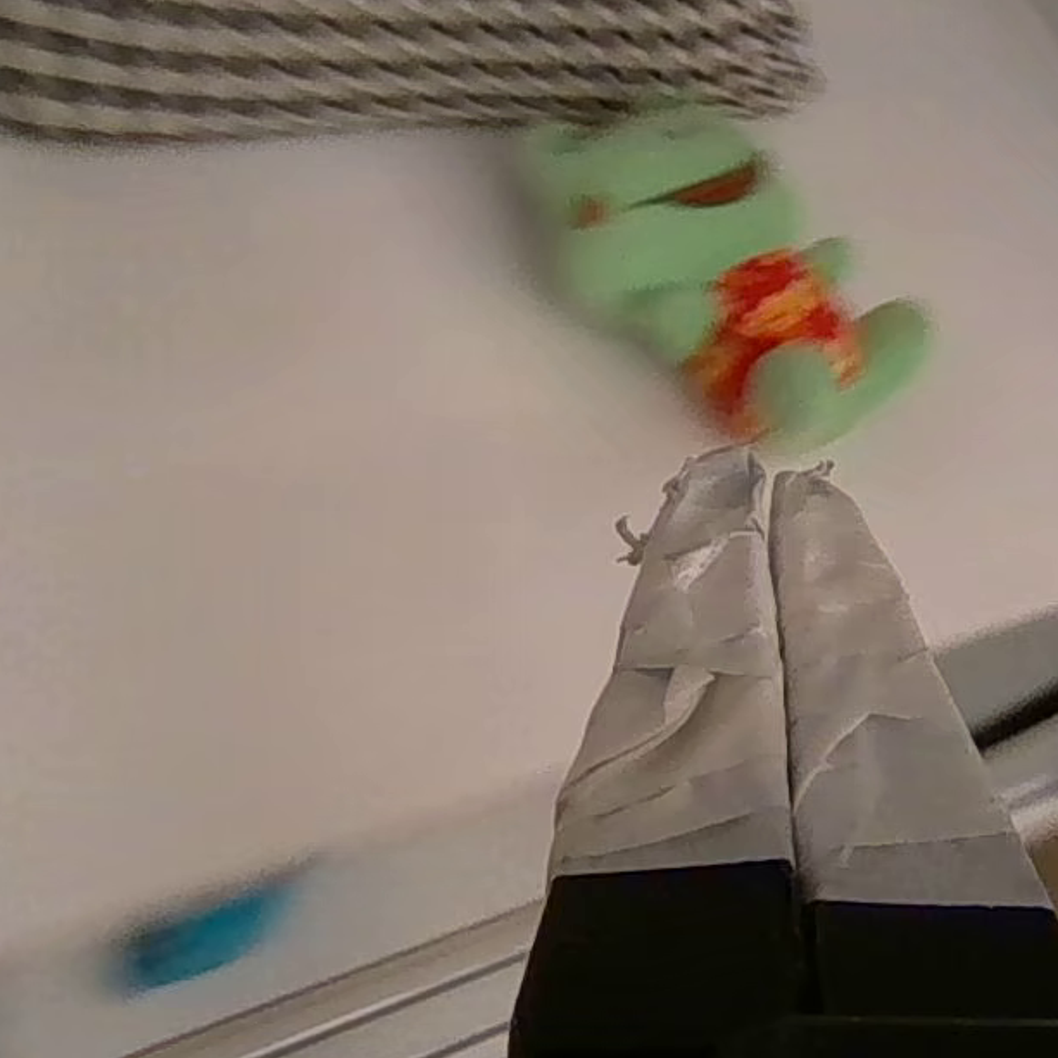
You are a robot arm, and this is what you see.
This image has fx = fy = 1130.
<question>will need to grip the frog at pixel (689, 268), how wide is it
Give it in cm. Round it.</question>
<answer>about 10 centimeters</answer>
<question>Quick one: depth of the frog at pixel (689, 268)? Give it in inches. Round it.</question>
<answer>about 19 inches</answer>
